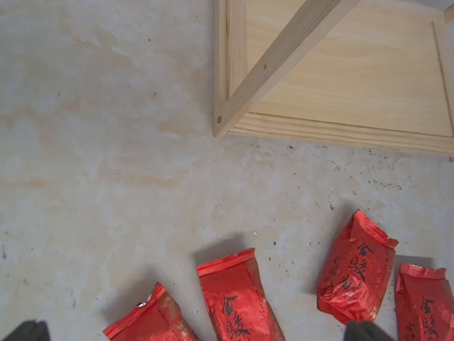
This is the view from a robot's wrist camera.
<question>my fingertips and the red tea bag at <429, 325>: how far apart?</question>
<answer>12 in</answer>
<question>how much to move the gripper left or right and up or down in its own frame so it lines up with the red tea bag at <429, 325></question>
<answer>right by 9 in, down by 7 in</answer>
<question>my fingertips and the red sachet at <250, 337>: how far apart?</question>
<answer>8 in</answer>
